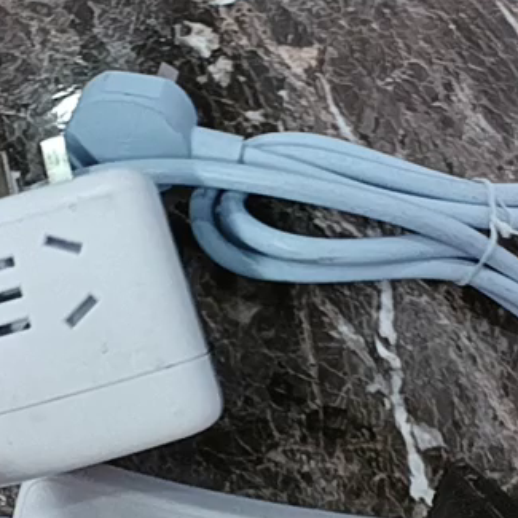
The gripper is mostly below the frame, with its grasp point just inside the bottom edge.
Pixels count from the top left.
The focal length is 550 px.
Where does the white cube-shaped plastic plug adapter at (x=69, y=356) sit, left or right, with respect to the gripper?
Left.
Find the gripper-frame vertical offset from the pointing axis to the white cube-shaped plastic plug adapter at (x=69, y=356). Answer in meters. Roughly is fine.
0.02m up.
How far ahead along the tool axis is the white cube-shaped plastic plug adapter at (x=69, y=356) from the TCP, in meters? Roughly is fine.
Approximately 0.02m.
